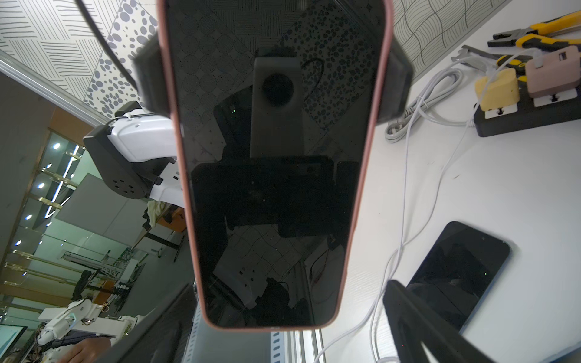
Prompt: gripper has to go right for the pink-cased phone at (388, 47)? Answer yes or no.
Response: Yes

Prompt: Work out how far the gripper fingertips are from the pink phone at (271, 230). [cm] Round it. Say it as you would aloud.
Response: Three centimetres

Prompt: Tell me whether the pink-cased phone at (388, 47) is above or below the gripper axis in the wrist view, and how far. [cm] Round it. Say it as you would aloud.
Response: Nine centimetres up

